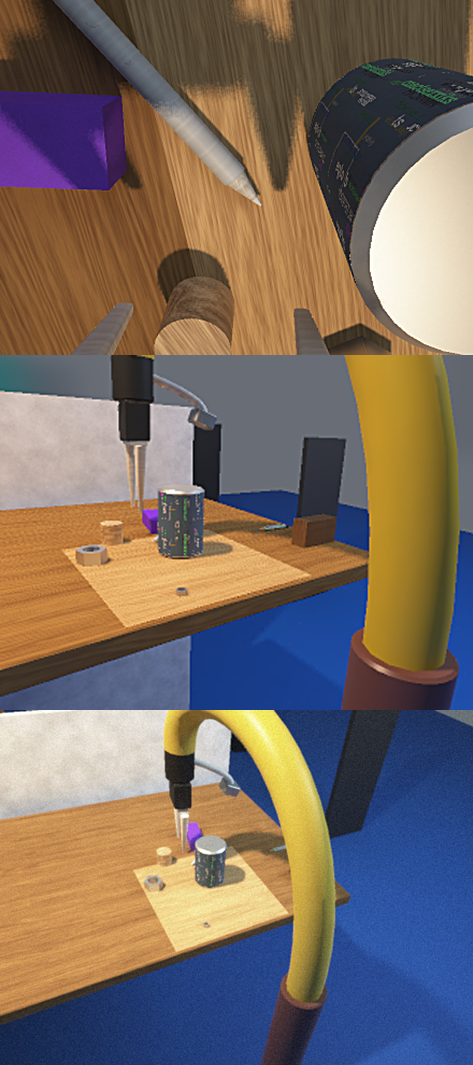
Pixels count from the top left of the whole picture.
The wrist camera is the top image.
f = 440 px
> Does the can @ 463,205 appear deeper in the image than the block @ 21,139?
No.
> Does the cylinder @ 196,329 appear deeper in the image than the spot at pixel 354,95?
Yes.
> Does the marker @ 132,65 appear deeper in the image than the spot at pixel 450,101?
Yes.
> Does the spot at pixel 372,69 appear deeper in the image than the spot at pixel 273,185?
No.
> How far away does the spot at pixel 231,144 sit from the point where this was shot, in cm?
21.2 centimetres.
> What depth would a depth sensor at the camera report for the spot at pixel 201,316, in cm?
20.6 centimetres.
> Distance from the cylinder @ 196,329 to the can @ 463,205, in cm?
14.4 centimetres.
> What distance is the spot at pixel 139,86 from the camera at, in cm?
19.3 centimetres.
